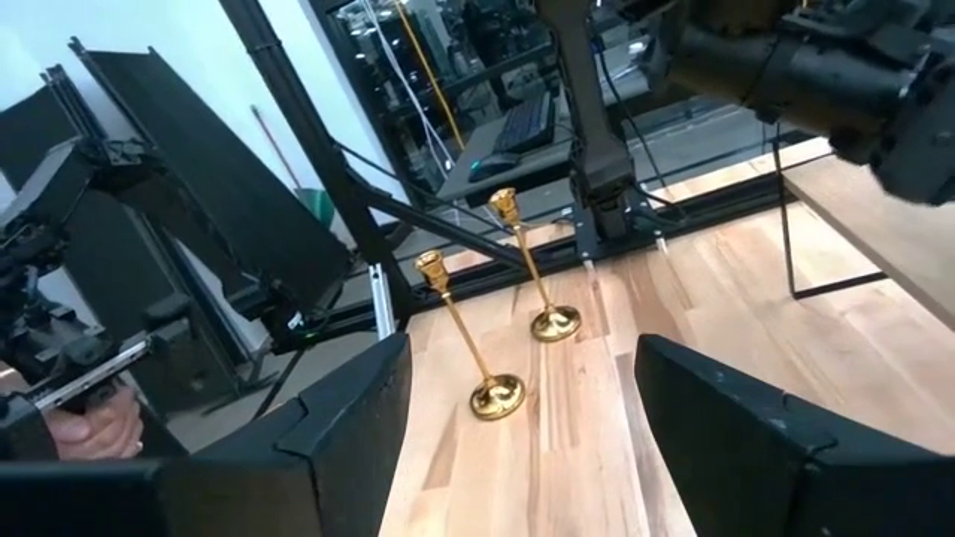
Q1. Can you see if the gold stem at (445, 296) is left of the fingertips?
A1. Yep.

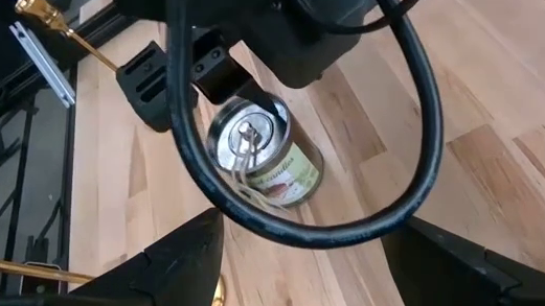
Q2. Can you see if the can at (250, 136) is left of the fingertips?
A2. Yep.

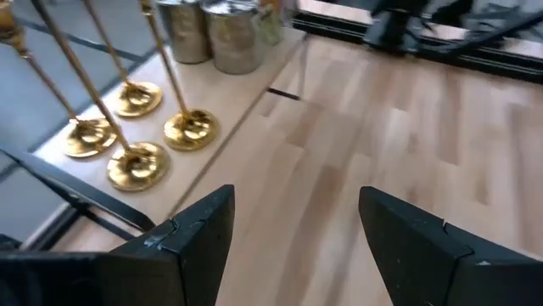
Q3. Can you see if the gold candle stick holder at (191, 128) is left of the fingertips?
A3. Yep.

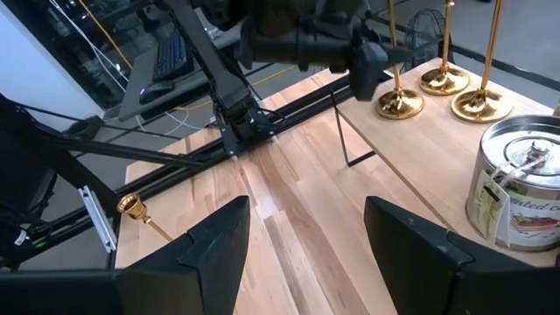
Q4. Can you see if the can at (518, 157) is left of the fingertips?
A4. Nope.

